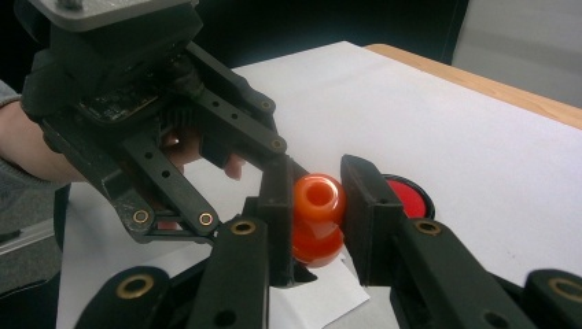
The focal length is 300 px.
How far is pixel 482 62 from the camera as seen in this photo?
1.508 m

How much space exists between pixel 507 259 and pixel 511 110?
23.7cm

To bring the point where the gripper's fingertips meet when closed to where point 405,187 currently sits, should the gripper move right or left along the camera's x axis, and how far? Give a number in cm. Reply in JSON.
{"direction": "right", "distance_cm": 8.8}

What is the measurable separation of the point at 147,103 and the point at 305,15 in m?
0.717

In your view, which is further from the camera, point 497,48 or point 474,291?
point 497,48

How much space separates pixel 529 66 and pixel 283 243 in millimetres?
1758

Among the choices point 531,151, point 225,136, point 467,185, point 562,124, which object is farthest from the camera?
point 562,124

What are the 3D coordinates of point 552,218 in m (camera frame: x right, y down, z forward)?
(0.204, 0.043, 0.231)

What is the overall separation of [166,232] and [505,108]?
0.414 meters

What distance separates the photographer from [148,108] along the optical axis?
0.120 metres

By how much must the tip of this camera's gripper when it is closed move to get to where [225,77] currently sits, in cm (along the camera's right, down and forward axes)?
(-3.9, -4.8, 2.9)

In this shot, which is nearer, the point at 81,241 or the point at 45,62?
the point at 45,62

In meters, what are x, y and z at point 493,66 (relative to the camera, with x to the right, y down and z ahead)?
(1.014, -0.488, 1.479)

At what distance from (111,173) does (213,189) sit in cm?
17.8

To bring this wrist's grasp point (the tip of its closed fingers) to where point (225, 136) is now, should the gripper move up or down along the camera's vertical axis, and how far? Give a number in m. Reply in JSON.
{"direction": "up", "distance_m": 0.020}

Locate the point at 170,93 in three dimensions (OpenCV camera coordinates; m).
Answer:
(-0.051, -0.030, 0.126)

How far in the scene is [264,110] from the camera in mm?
146

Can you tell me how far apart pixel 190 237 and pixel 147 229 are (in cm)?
1.6

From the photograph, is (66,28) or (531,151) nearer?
(66,28)

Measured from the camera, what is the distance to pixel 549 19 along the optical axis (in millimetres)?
1234

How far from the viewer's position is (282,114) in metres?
0.387

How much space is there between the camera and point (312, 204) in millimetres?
91

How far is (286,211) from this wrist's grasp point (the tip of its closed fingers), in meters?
0.043

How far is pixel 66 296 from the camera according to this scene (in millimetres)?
204

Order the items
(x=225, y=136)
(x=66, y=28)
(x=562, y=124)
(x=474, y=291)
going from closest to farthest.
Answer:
(x=474, y=291) → (x=66, y=28) → (x=225, y=136) → (x=562, y=124)

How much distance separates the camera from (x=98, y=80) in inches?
3.77

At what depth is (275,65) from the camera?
0.519 m
